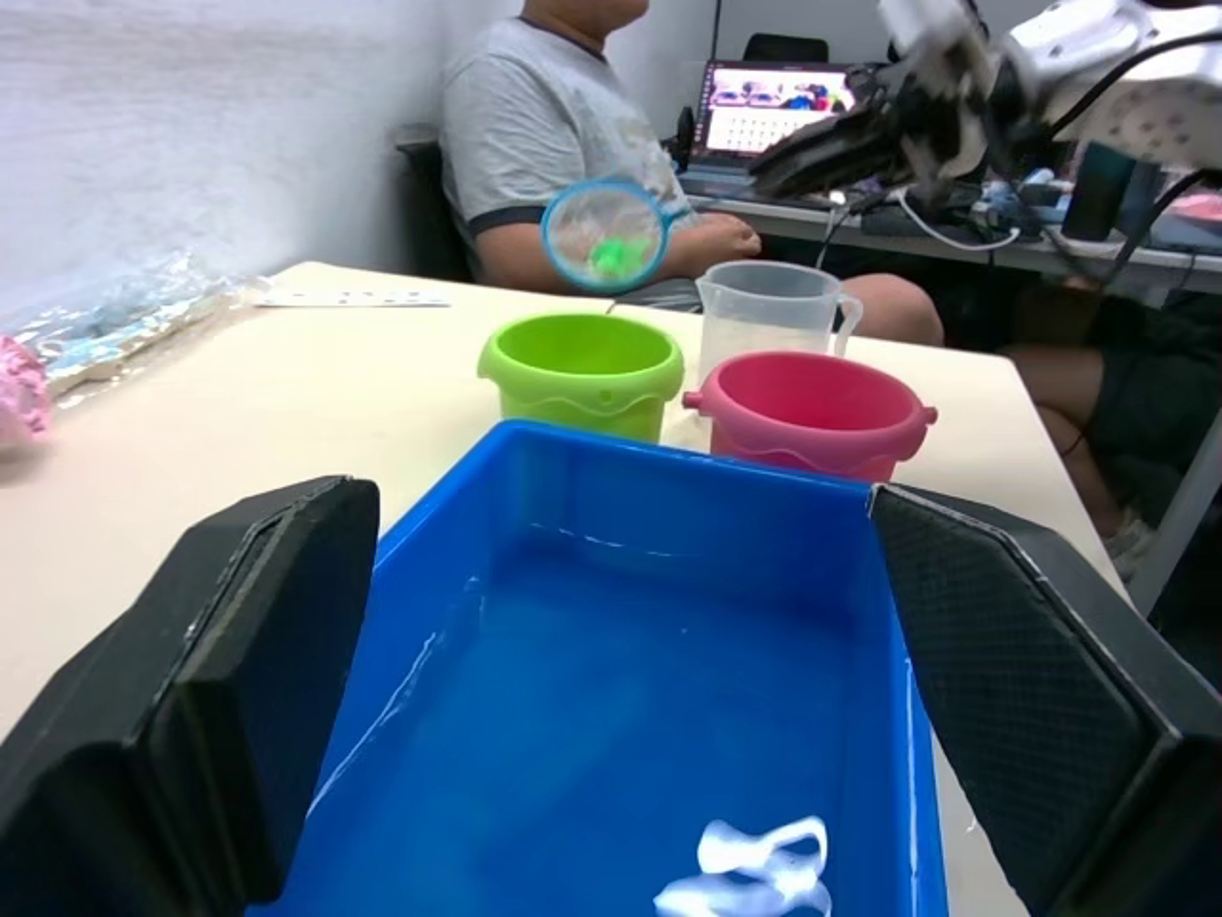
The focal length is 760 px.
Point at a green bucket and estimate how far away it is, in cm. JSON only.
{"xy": [579, 390], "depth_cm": 38.9}
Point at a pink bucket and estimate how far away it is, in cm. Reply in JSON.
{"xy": [812, 411], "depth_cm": 44.2}
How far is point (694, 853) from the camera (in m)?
0.239
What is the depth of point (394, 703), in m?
0.282
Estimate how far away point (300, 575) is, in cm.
7.0
